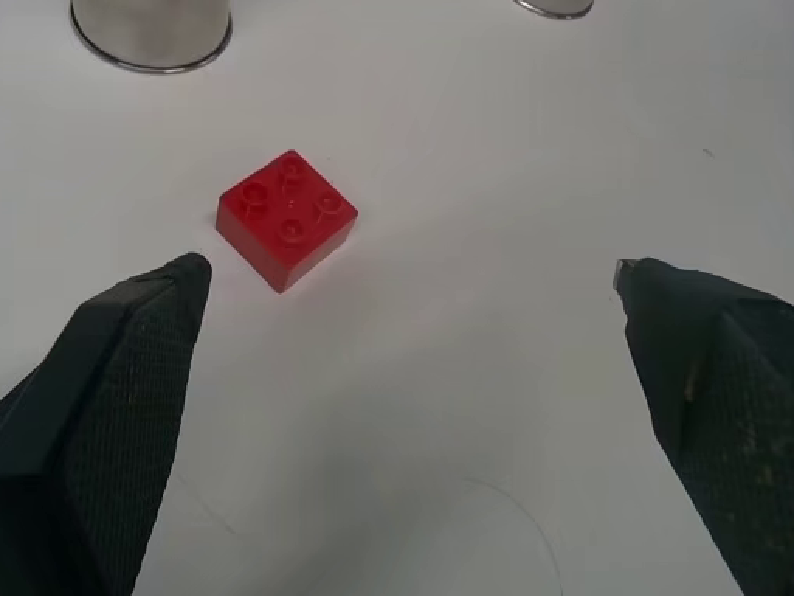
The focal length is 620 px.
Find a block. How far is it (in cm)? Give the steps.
Pixel: (287, 218)
Endpoints: (243, 256), (324, 179)
Apparent span = sqrt((324 - 243)^2 + (256 - 179)^2) = 112 px
True span ≈ 3.5 cm
Depth = focal length * true span / apparent span = 620 * 3.5 / 112 = 19.4 cm
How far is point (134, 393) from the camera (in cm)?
7.2
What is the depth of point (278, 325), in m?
0.185
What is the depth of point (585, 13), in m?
0.307
